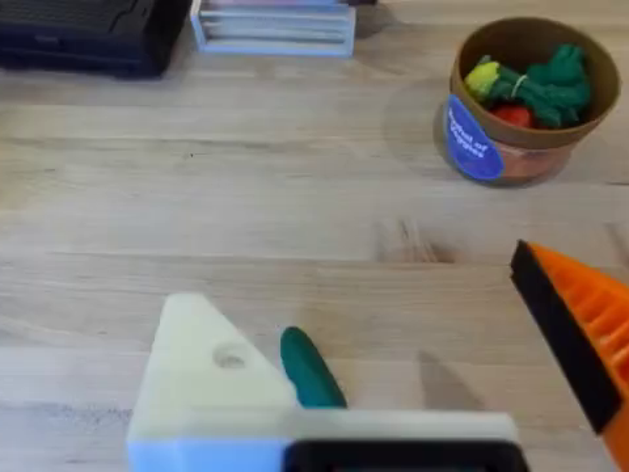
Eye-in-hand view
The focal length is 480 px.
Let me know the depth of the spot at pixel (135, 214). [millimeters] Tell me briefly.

That's 471 millimetres.

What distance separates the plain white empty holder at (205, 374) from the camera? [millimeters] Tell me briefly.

Approximately 102 millimetres.

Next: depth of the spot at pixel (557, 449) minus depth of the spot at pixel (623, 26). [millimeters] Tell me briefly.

-212 millimetres.

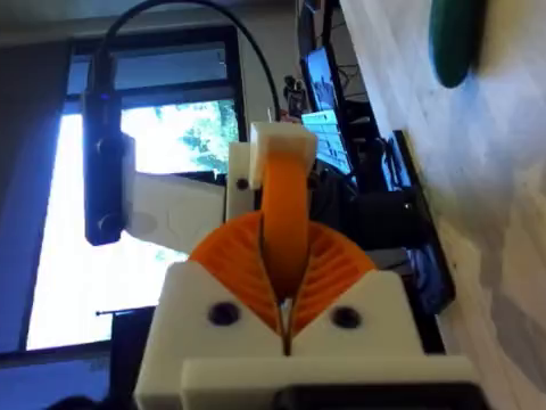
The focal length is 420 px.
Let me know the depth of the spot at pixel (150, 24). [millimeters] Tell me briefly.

That's 3191 millimetres.

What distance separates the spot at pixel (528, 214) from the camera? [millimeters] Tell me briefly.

Approximately 265 millimetres.

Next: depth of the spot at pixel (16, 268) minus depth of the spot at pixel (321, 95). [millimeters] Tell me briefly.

1622 millimetres.

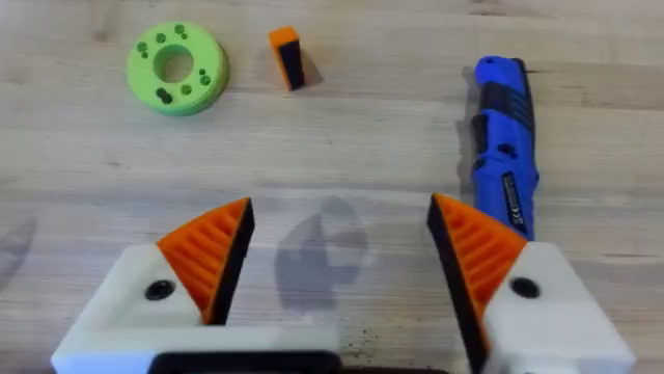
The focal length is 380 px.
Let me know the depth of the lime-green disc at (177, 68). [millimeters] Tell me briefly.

That's 372 millimetres.

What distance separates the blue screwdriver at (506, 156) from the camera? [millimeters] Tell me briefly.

Approximately 325 millimetres.

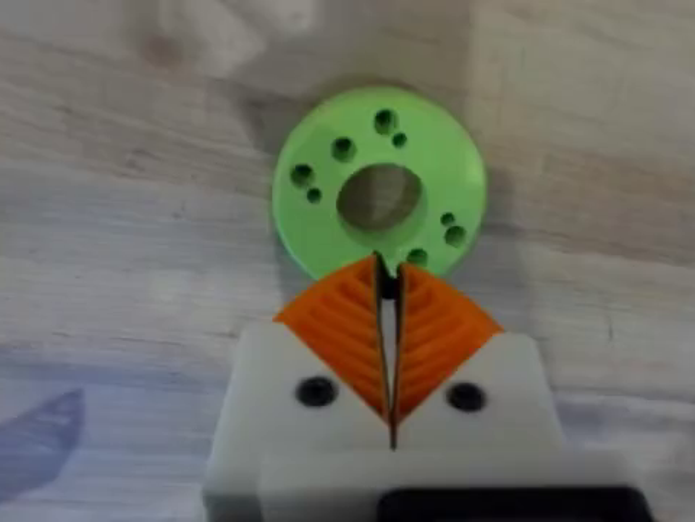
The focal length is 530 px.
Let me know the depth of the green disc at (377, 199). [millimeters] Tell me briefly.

That's 236 millimetres.

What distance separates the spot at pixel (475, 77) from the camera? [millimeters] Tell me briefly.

Approximately 214 millimetres.

